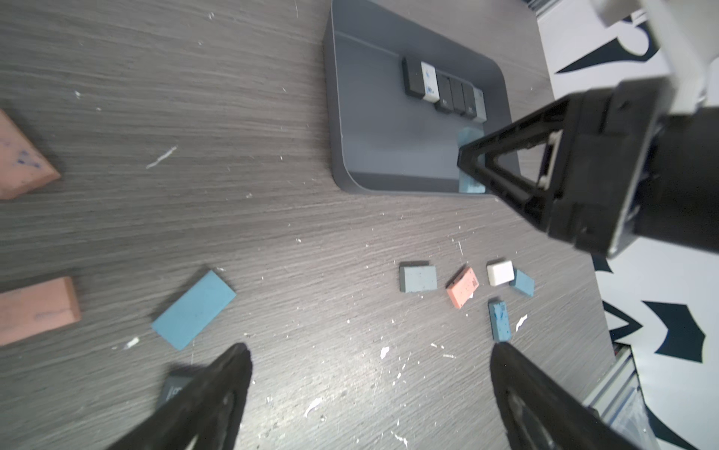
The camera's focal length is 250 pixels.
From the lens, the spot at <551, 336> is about 40.2 cm away.
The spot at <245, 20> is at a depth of 22.9 cm.
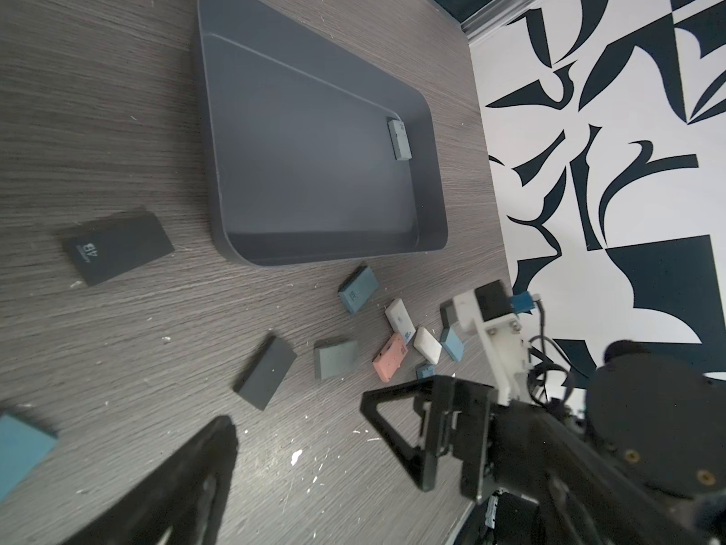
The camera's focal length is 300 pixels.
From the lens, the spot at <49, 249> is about 16.9 cm away.
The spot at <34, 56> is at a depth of 17.1 cm.
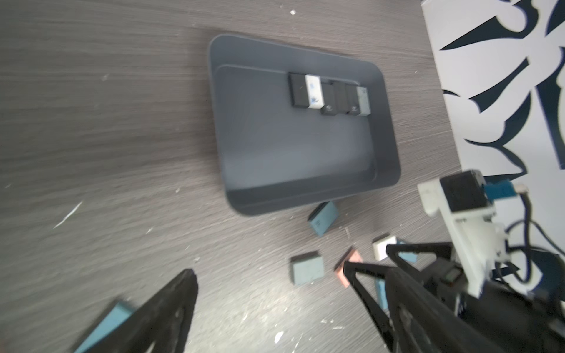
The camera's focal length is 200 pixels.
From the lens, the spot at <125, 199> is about 19.0 cm away.
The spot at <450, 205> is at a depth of 17.0 cm.
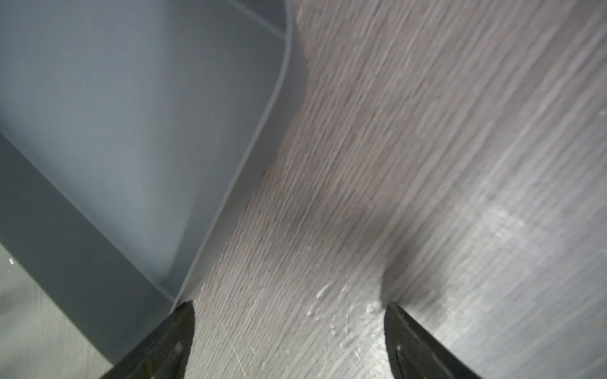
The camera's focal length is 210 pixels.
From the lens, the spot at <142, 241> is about 14.9 cm away.
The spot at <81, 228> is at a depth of 15.6 cm.
